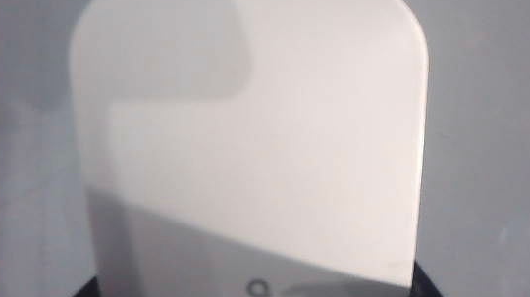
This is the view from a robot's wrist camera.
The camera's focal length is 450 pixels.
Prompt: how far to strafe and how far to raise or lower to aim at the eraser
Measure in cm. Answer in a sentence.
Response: The horizontal and vertical correction to target the eraser is 0.2 cm to the left and 2.9 cm up.

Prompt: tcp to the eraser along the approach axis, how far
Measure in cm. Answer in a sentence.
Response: Projected onto the approach axis, the distance from the fingertips to the eraser comes to 0.7 cm.

